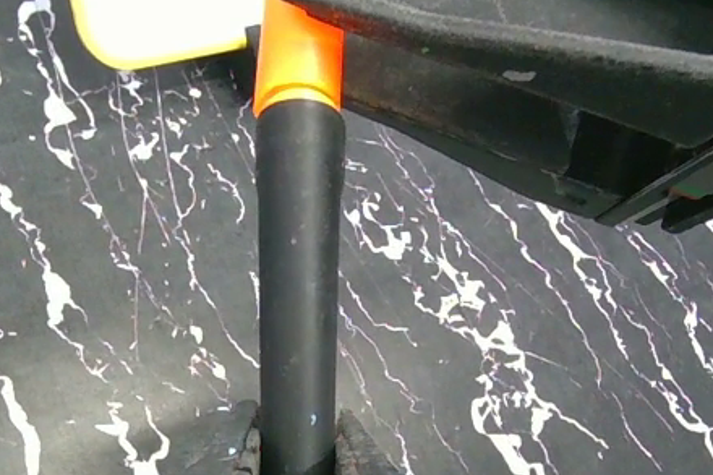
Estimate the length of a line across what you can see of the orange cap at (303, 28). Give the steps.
True size ~ 1.4 cm
Endpoints: (261, 27), (340, 30)
Size in the image = sqrt((340 - 261)**2 + (30 - 27)**2) = 79 px
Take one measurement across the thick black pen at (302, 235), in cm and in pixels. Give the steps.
True size ~ 1.3 cm
Endpoints: (260, 236), (337, 235)
Size in the image = sqrt((337 - 260)**2 + (236 - 235)**2) = 77 px
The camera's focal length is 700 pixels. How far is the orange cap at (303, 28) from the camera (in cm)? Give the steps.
Distance = focal length * true size / size in the image = 700 * 1.4 / 79 = 12.4 cm
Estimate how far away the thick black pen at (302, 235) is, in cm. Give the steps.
Distance = focal length * true size / size in the image = 700 * 1.3 / 77 = 11.8 cm
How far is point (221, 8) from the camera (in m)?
0.387
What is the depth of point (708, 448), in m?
0.436
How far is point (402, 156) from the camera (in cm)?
44.5
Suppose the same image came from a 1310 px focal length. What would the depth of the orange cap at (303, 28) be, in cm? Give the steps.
Distance = focal length * true size / size in the image = 1310 * 1.4 / 79 = 23.2 cm
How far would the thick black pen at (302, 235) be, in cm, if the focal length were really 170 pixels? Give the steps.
Distance = focal length * true size / size in the image = 170 * 1.3 / 77 = 2.9 cm
